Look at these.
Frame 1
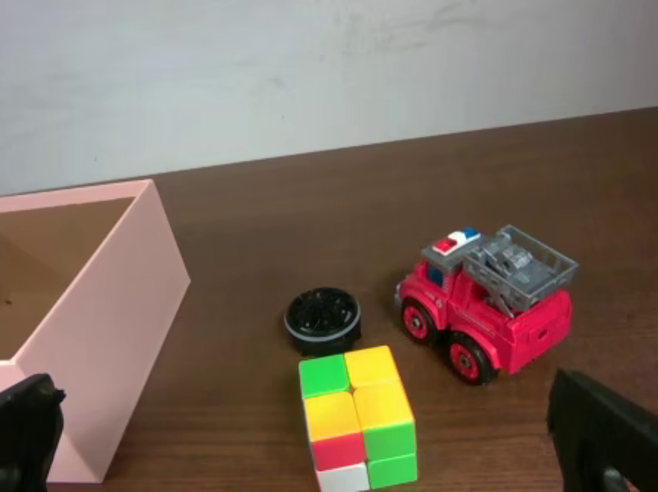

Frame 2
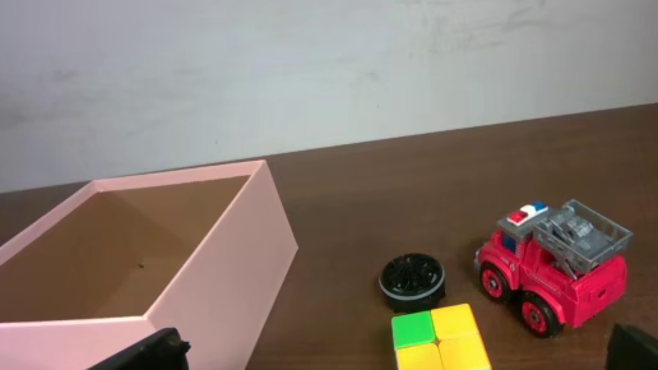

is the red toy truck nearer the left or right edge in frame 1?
right
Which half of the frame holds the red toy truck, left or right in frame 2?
right
